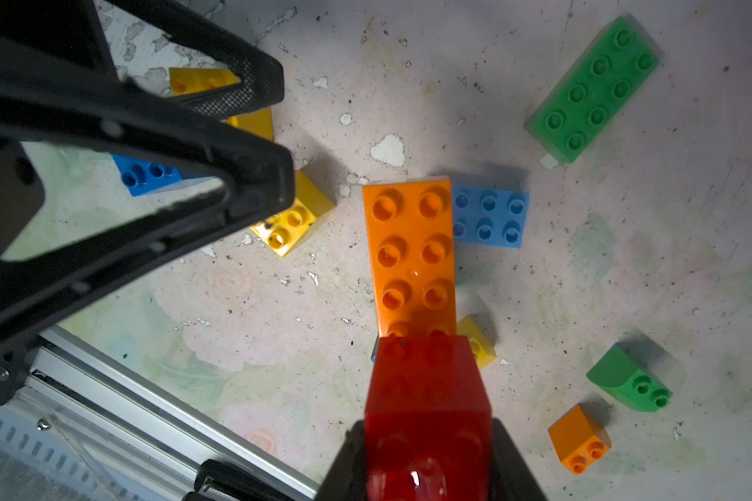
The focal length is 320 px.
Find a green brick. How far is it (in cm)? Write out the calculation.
Location: (618, 61)
Opposite edges: (569, 70), (617, 112)
Size in the image = sqrt((617 - 569)^2 + (112 - 70)^2) = 64 px
Real size ≈ 3.5 cm
Distance = focal length * real size / size in the image = 320 * 3.5 / 64 = 17.5 cm
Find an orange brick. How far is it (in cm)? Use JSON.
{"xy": [580, 436], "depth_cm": 23.2}
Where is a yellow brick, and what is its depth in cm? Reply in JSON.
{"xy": [487, 349], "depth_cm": 21.6}
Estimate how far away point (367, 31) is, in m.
0.189
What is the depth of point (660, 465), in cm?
26.2
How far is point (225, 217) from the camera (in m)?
0.069
